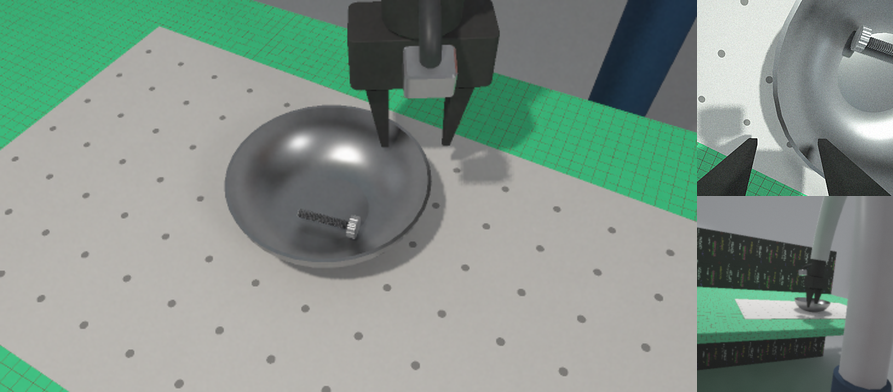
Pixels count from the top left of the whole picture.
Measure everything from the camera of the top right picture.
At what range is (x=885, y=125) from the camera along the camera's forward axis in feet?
0.538

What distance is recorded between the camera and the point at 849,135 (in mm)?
160

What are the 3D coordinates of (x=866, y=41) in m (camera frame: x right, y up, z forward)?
(0.051, 0.040, 0.128)

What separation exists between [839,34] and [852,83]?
1.68 inches

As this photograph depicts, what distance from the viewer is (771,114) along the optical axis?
16.7 cm

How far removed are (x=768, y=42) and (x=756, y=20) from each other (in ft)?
0.066

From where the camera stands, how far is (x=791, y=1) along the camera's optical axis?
0.143 m

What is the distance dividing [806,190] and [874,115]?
0.106 m

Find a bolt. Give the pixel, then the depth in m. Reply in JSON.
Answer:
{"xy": [882, 46], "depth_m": 0.135}

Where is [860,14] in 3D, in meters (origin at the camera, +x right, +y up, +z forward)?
(0.051, 0.065, 0.138)

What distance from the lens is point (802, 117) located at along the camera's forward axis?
14.2cm

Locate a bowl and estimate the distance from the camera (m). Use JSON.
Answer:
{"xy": [861, 86], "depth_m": 0.157}

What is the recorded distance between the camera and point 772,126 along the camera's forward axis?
17.1 centimetres

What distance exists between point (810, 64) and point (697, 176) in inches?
6.67

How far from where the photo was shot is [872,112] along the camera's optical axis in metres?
0.163

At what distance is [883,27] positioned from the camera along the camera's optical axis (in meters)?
0.144
